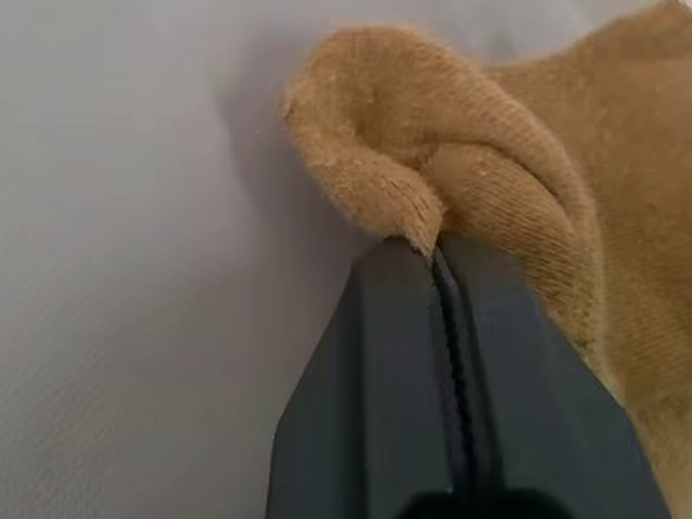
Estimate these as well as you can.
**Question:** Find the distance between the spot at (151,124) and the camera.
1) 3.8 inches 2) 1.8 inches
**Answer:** 1

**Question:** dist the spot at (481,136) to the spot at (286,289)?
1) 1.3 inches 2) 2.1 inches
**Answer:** 1

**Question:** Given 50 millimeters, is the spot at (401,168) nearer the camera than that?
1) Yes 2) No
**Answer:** 2

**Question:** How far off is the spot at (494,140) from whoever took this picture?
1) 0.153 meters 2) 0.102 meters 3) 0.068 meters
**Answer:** 2

